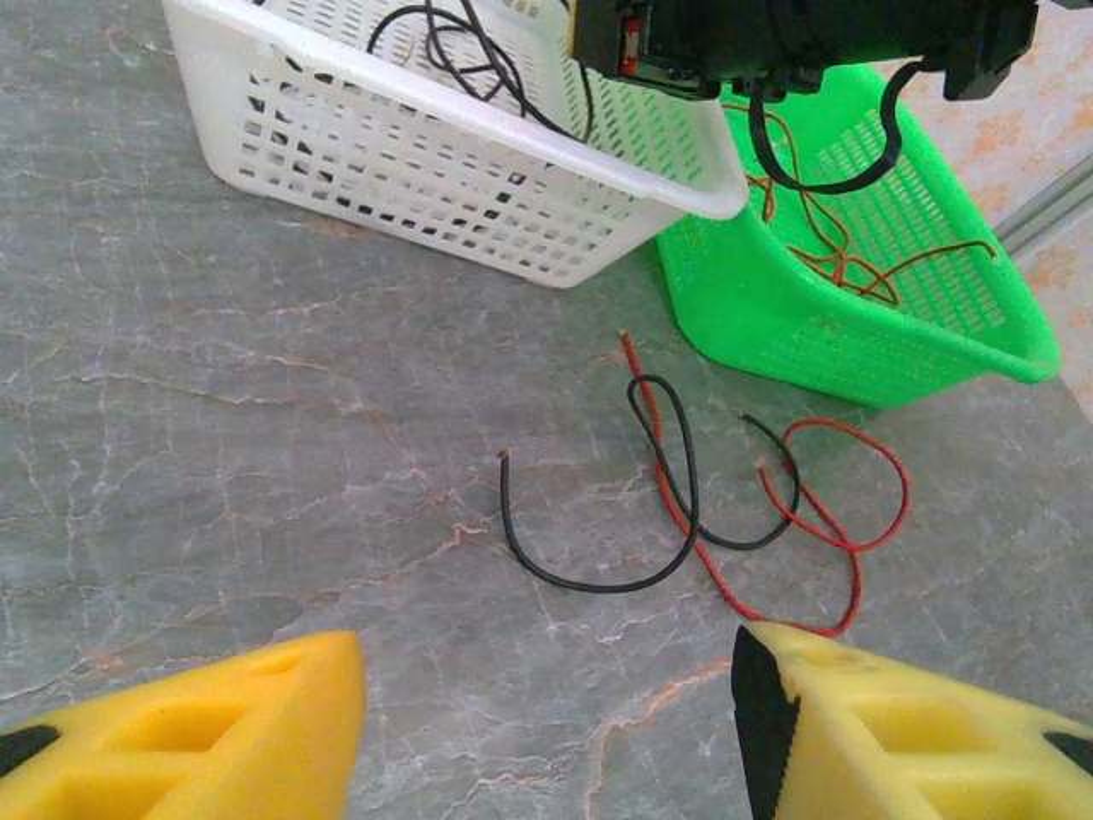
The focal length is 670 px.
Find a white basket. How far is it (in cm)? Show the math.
Pixel: (316, 123)
Edge pixels: (175, 46), (721, 218)
Apparent size = √((721 - 175)² + (218 - 46)²) = 572 px
True size ≈ 22.0 cm
Distance from the camera = focal length × true size / apparent size = 670 × 22.0 / 572 = 25.8 cm
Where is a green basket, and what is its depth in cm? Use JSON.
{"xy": [757, 311], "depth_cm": 35.5}
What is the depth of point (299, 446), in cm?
25.7
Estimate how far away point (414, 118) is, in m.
0.250
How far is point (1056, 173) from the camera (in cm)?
73.6
